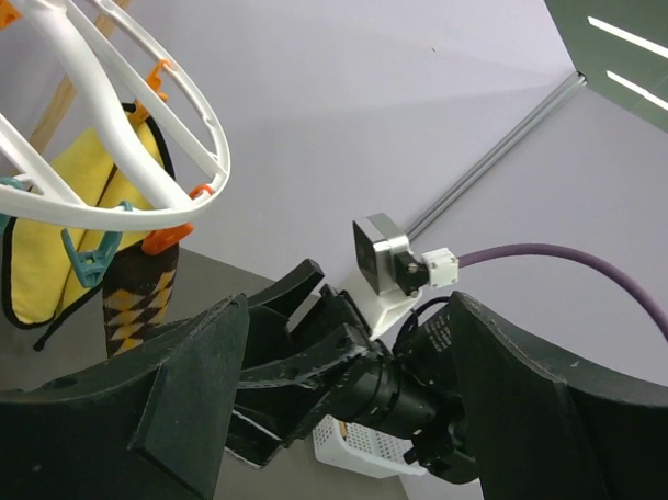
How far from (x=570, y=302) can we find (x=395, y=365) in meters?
0.74

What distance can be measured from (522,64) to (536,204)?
0.34m

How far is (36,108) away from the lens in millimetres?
746

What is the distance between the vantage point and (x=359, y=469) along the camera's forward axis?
868 millimetres

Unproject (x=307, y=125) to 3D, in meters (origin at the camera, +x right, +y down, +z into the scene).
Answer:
(-0.057, -0.275, 0.945)

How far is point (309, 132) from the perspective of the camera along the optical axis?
3.131 feet

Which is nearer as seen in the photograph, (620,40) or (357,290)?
(357,290)

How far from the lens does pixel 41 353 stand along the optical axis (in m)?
0.62

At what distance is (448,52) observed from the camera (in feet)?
3.07

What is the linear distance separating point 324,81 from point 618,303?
29.51 inches

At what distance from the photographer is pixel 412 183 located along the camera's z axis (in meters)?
1.13

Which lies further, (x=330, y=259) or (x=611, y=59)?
(x=611, y=59)

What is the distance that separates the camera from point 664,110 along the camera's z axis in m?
2.39

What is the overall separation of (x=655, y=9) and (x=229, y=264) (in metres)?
2.81

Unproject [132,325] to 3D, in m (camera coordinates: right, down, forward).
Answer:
(-0.202, 0.075, 0.432)

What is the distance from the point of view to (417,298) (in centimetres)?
27.8

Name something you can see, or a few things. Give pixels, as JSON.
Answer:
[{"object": "orange clip", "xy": [169, 238]}]

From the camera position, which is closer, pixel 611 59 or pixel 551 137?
pixel 551 137
